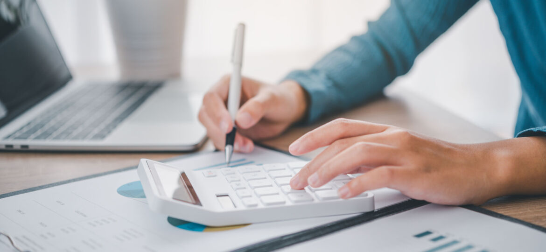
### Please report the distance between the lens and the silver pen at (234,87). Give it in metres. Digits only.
0.565

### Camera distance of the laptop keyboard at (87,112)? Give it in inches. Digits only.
25.8

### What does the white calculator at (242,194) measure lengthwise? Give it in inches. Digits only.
6.3

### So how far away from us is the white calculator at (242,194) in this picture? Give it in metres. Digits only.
0.423

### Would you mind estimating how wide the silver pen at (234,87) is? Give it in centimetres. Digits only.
1.0

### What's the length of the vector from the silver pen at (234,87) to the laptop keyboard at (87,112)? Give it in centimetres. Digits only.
19.0

